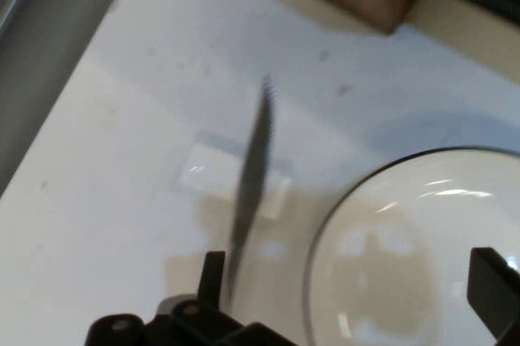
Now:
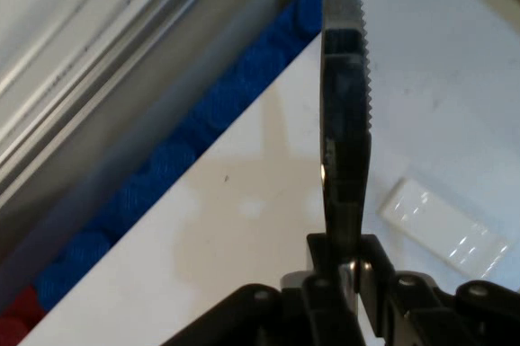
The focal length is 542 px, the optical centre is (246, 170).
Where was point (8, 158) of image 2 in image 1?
out of view
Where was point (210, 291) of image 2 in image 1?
[45, 302]
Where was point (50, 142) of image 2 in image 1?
out of view
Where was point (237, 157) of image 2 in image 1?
[46, 166]
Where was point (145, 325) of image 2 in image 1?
out of view
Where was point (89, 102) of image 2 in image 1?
out of view
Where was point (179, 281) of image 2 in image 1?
[15, 300]
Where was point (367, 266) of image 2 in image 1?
on the gripper
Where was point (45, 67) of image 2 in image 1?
out of view
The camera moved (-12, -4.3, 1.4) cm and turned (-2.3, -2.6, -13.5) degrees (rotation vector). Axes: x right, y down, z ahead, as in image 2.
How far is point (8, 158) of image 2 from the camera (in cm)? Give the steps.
In image 1: out of view, so can't triangulate
Depth by eye ≈ 47.5 cm
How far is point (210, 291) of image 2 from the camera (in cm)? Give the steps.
In image 1: (45, 302)
Lens distortion: small
Without the rotation = (45, 302) rotated by (2.3, 2.6, 13.5) degrees = (52, 231)
Disparity in x = 52 - 210 = -158 px
Pixels from centre = 52 - 246 = -194 px
Depth = (focal length · move right - pixels from centre · move ahead) / disparity = (542 · (-12) - (-194) · 1.4) / (-158) = (-6504 - (-271.6)) / (-158) = -6232.4 / (-158) = 39.4 cm
